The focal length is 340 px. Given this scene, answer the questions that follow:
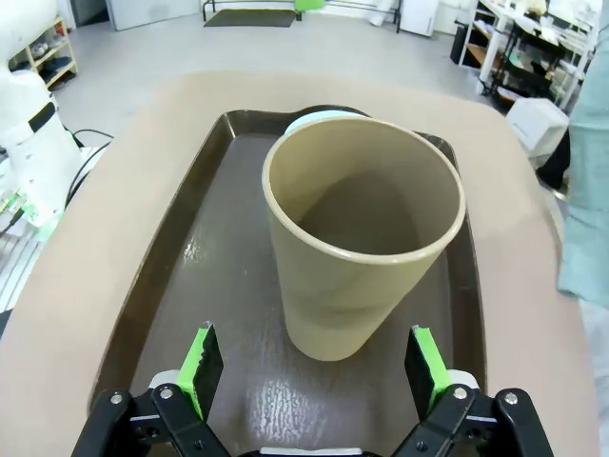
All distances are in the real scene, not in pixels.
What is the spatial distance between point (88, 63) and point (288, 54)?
6.566 ft

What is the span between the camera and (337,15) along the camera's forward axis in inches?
127.44

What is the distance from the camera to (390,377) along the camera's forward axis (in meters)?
0.245

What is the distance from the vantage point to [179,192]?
1.032 feet

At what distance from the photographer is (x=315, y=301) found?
15.6 cm

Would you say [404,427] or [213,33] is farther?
[213,33]

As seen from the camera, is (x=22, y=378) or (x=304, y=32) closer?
(x=22, y=378)

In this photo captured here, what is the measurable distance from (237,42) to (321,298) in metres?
3.130

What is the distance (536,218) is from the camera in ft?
1.174

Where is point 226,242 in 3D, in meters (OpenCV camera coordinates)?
(-0.073, 0.004, 0.315)

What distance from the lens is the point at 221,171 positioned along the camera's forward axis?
1.225 feet

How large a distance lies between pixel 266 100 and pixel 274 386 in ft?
1.280

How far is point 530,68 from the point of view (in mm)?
1875

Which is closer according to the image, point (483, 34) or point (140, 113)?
point (140, 113)

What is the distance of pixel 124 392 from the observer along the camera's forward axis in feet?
0.285

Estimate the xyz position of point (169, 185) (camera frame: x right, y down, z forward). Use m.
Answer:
(-0.153, -0.059, 0.365)

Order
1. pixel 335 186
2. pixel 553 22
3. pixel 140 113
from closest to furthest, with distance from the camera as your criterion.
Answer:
1. pixel 335 186
2. pixel 140 113
3. pixel 553 22

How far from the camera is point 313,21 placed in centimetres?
306.7

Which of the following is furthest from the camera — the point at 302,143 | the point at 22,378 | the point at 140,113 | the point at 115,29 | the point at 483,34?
the point at 115,29

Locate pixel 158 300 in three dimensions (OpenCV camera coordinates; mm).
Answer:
(-126, 54, 275)

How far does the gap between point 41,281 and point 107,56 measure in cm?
342.9

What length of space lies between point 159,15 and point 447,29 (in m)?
3.287

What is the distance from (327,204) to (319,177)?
0.024m
